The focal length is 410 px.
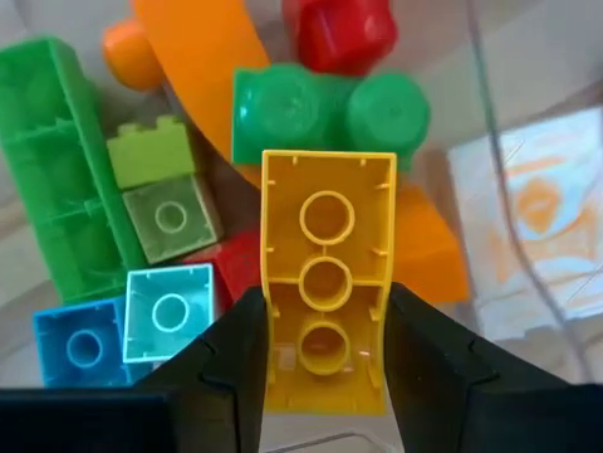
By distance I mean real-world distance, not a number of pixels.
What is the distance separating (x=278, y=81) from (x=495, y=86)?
123 mm

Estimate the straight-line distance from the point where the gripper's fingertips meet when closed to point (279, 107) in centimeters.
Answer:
5.6

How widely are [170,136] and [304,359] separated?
0.101 m

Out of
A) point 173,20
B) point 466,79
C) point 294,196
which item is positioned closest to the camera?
point 294,196

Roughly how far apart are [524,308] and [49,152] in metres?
0.213

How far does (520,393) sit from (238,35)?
133mm

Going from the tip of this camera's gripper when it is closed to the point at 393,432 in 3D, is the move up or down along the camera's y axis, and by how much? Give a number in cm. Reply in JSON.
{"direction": "down", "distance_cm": 9.1}

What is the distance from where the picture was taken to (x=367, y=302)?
0.331ft

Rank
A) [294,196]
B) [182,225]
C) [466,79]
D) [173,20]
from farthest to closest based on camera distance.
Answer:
[466,79], [182,225], [173,20], [294,196]

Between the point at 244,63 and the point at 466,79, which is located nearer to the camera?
the point at 244,63

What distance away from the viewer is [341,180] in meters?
0.099

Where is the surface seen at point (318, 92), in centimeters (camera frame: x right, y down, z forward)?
(0.5, -3.9, 12.0)

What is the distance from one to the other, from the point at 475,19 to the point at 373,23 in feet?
0.288

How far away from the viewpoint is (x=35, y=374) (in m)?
0.209

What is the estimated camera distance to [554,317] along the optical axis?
0.619 feet

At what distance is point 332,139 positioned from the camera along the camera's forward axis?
0.416 ft

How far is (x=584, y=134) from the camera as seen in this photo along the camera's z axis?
0.579 ft

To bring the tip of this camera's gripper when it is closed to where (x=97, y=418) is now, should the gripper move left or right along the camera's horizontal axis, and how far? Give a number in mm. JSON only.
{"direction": "left", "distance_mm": 24}

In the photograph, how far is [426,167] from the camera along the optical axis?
19.6cm

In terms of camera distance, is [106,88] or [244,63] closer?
[244,63]

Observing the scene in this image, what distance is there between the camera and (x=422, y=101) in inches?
4.88

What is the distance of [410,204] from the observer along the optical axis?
0.148m

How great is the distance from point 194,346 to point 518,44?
0.195 meters

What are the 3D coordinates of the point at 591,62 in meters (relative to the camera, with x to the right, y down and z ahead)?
(0.132, -0.075, 0.190)

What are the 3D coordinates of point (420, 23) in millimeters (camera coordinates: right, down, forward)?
(53, -92, 185)

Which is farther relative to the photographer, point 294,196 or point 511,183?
point 511,183

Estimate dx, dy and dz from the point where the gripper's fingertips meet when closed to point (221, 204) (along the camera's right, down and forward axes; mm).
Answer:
(-45, -31, 85)
